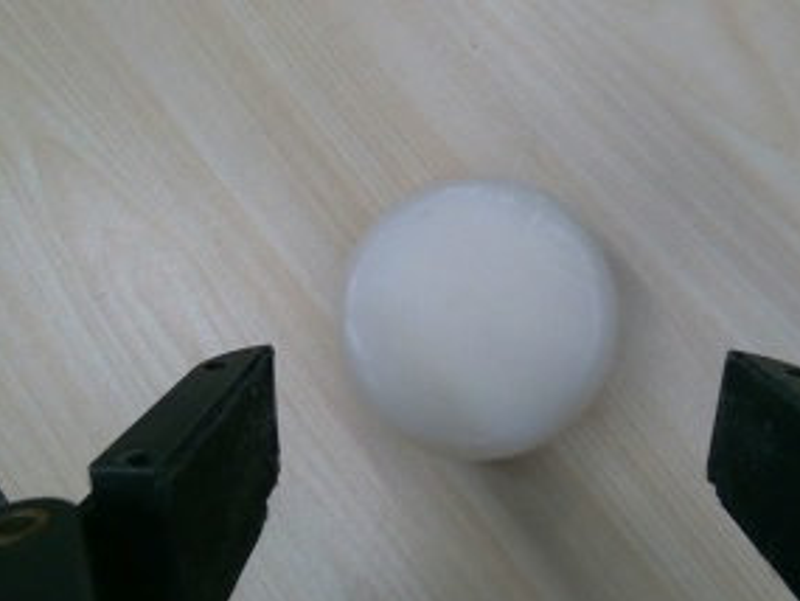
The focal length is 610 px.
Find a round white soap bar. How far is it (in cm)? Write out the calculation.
Pixel: (478, 301)
Endpoints: (380, 220), (574, 415)
Size in the image = √((574 − 380)² + (415 − 220)²) = 275 px
Actual size ≈ 6.1 cm
Distance = focal length × actual size / size in the image = 610 × 6.1 / 275 = 13.5 cm
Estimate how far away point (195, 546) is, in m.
0.07
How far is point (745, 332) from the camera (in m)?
0.16
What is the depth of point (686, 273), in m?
0.16
